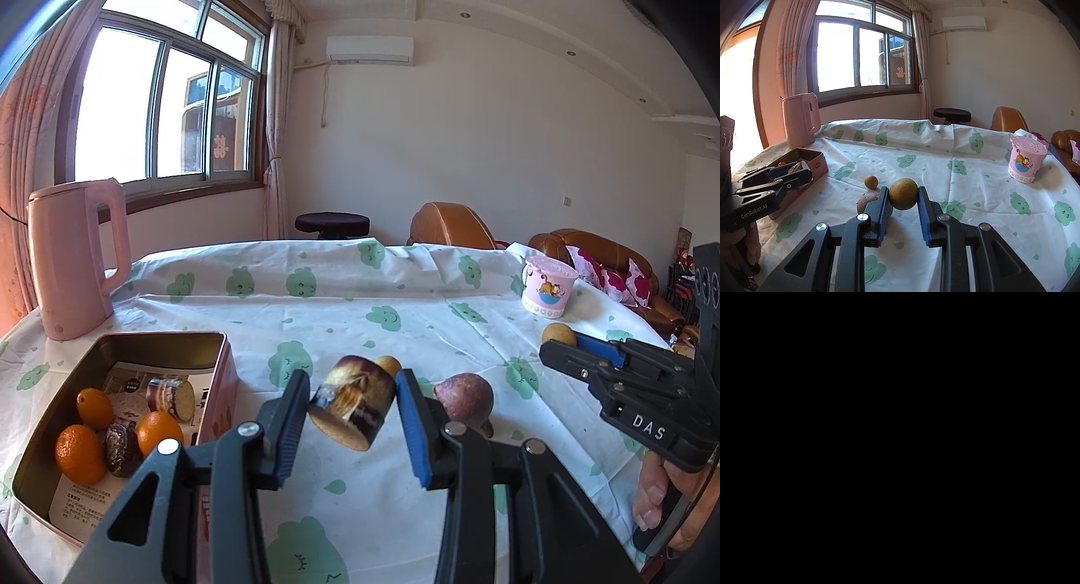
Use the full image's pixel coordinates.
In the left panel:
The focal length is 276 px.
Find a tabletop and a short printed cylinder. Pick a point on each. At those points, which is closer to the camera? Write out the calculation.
Tabletop: at (405, 296), depth ≈ 41.3 cm
Short printed cylinder: at (351, 404), depth ≈ 10.0 cm
Compare the depths: 10.0 < 41.3
Closer to the camera: short printed cylinder
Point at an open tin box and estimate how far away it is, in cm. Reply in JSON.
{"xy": [216, 373], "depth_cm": 17.2}
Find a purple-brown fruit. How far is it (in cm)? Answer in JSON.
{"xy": [466, 397], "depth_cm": 17.5}
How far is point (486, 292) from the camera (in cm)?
44.1
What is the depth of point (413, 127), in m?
2.03
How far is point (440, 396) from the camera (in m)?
0.19
